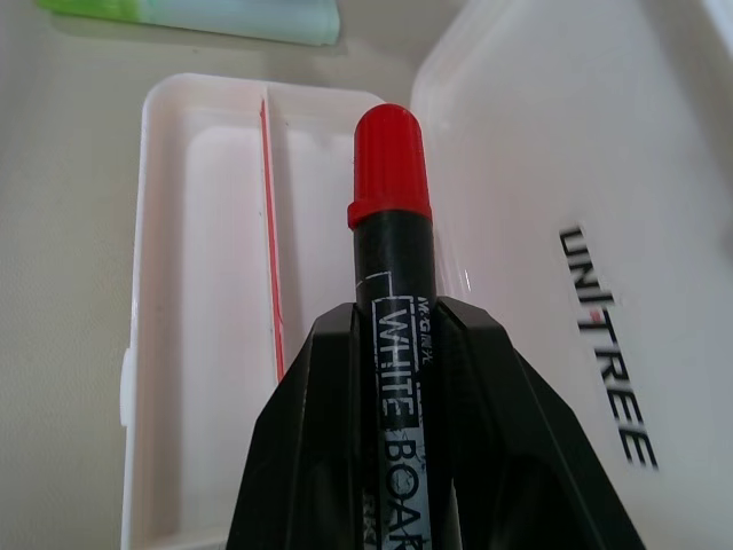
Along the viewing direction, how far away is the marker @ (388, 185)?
Estimated at 98 mm.
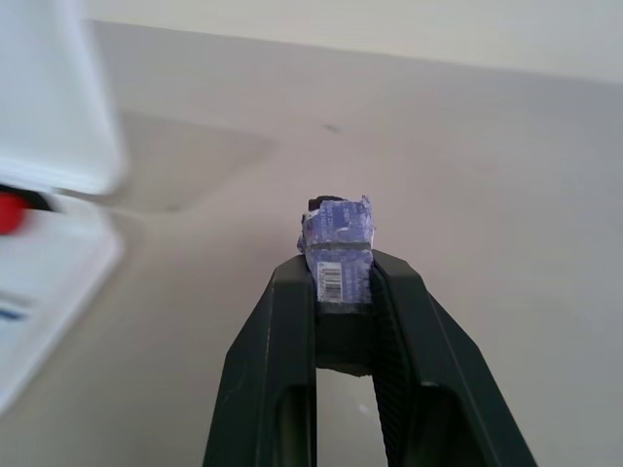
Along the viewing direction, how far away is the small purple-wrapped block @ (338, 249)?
Estimated at 82 mm.
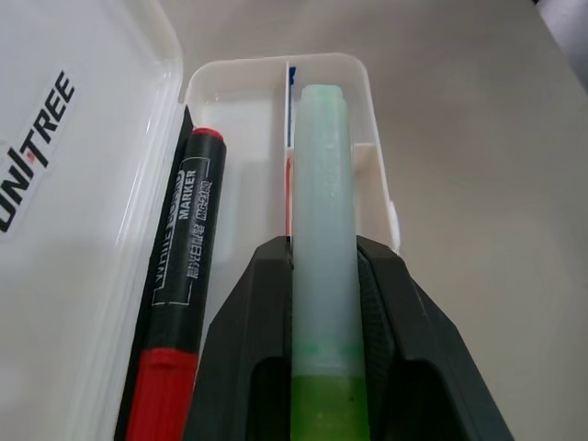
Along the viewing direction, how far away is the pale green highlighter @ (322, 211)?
Estimated at 87 mm.
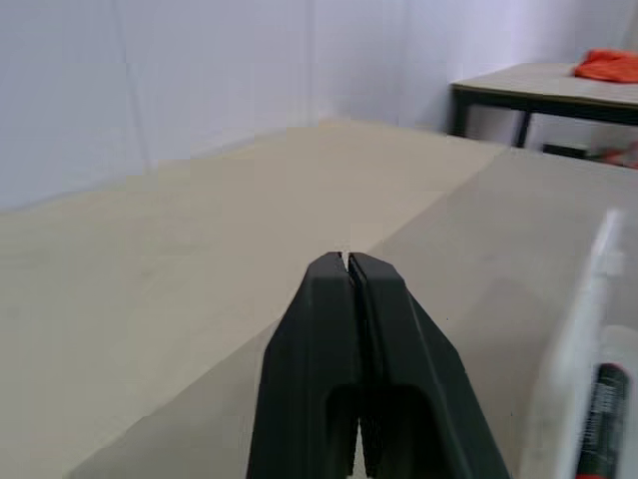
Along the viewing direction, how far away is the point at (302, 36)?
Estimated at 795 mm.
